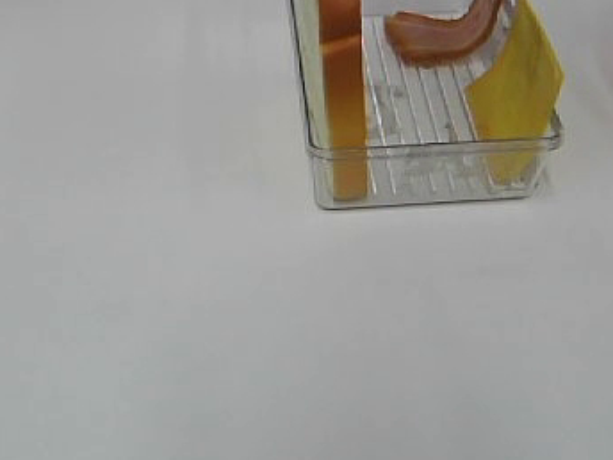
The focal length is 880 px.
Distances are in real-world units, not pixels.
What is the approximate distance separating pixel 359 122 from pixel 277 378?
0.445 feet

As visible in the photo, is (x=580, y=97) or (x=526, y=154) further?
(x=580, y=97)

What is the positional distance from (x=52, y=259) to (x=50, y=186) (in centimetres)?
5.3

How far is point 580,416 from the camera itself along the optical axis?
1.331 feet

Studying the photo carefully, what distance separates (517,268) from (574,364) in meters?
0.061

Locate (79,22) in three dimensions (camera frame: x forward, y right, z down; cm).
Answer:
(59.1, -15.2, -13.9)

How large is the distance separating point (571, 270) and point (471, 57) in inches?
6.76

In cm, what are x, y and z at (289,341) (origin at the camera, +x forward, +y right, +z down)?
(42.8, -0.8, 5.4)

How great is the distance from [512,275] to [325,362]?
0.112m

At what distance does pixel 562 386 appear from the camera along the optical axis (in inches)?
16.38

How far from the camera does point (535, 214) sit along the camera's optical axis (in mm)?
486

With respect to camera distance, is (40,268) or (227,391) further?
(40,268)

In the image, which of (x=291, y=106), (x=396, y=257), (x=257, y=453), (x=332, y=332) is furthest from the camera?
(x=291, y=106)

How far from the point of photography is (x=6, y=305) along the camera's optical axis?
0.439 m

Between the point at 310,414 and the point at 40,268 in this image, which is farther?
the point at 40,268

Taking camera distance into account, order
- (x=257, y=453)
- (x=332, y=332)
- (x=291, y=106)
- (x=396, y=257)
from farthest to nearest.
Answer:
(x=291, y=106) > (x=396, y=257) > (x=332, y=332) > (x=257, y=453)

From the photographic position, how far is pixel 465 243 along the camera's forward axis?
0.472m

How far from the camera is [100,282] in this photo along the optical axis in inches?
17.72

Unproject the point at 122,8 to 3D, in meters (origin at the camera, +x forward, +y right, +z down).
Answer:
(0.602, -0.126, -0.152)

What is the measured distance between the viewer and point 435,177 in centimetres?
48.0

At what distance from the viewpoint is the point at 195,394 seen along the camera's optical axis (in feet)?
1.339

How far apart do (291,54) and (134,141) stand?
124mm

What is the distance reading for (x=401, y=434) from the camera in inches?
15.65
